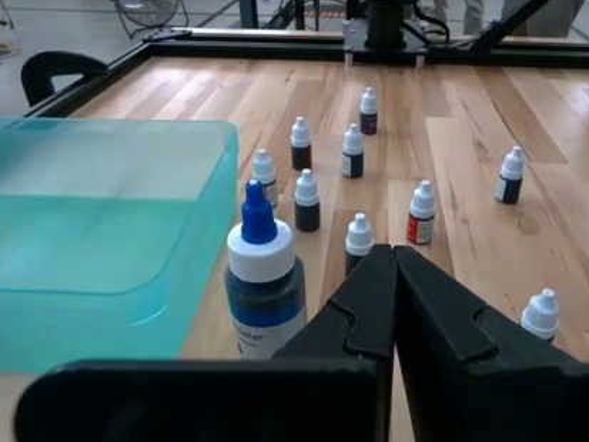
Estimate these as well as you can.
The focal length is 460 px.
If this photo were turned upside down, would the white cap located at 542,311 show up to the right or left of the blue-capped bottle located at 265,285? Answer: Left
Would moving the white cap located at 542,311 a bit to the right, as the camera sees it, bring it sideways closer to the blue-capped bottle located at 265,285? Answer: No
